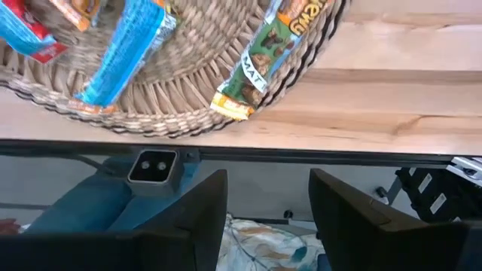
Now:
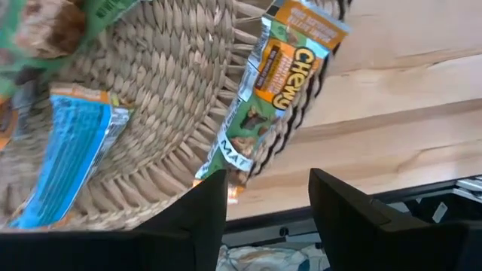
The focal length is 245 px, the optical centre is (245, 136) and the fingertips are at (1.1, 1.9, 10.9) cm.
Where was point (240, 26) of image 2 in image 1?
out of view
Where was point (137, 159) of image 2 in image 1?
[174, 68]
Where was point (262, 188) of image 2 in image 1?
[271, 121]
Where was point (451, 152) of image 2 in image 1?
[451, 124]
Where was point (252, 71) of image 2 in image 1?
out of view
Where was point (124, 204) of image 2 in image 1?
[157, 109]
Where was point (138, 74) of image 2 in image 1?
out of view
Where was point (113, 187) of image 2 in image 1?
[151, 91]
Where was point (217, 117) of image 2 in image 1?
[243, 41]
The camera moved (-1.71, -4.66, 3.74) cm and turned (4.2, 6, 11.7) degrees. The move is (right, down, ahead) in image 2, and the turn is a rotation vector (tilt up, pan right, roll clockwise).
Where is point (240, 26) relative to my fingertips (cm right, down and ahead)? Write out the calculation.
In image 1: out of view, so can't triangulate
Depth by eye ≈ 13.4 cm
Right of the camera = (x − centre x) × depth / focal length = (240 − 245) × 13.4 / 245 = -0.3 cm
Down from the camera = (y − centre y) × depth / focal length = (26 − 136) × 13.4 / 245 = -6.0 cm
Offset = (right, down, depth) − fingertips = (-0.3, -6.0, 13.4) − (1.1, 1.9, 10.9) = (-1.4, -7.9, 2.5) cm
Would the fingertips close on that exact spot? no
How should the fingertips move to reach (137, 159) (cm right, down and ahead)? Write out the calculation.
In image 1: (174, 68)
Lens distortion: small
With the camera's turn undone = (174, 68) rotated by (-4.2, -6, -11.7) degrees = (136, 103)
Parallax in y = 103 − 159 = -56 px
Pixels from centre = 103 − 136 = -33 px
Depth = (focal length × move down − pixels from centre × move ahead) / parallax = (245 × (-4.66) − (-33) × 3.74) / (-56) = (-1141.7 − (-123.42)) / (-56) = -1018.28 / (-56) = 18.2 cm
Right of the camera = (x − centre x) × depth / focal length = (137 − 245) × 18.2 / 245 = -8.0 cm
Down from the camera = (y − centre y) × depth / focal length = (159 − 136) × 18.2 / 245 = 1.7 cm
Offset = (right, down, depth) − fingertips = (-8.0, 1.7, 18.2) − (1.1, 1.9, 10.9) = (-9.1, -0.2, 7.3) cm
Would the fingertips close on that exact spot? no
